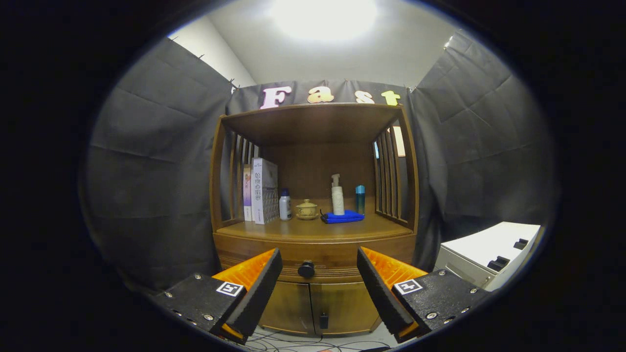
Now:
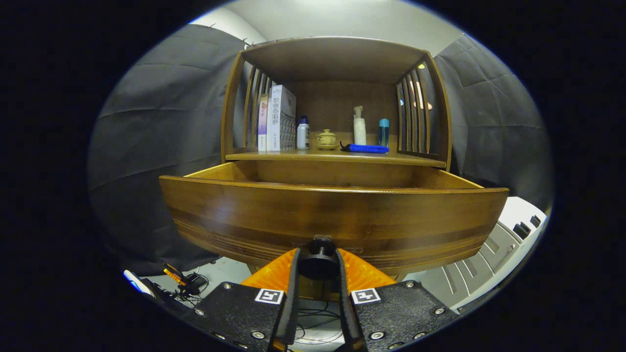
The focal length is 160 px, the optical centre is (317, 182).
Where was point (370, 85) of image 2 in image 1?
[348, 147]
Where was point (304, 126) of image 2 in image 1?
[285, 198]
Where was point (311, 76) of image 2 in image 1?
[291, 141]
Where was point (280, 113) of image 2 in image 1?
[262, 189]
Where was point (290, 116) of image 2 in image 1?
[272, 188]
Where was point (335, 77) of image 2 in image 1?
[314, 141]
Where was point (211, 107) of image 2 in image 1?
[199, 162]
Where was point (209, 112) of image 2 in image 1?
[197, 167]
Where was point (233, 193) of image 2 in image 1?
hidden
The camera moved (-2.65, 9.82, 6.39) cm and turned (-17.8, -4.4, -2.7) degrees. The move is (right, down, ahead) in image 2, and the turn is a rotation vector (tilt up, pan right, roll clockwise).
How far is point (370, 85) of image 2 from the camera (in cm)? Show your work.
Same point in image 1: (348, 147)
Lens distortion: too large to triangulate
Depth by eye ≈ 54.6 cm
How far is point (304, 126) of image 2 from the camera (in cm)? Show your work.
Same point in image 1: (285, 198)
Lens distortion: too large to triangulate
Depth by eye ≈ 50.8 cm
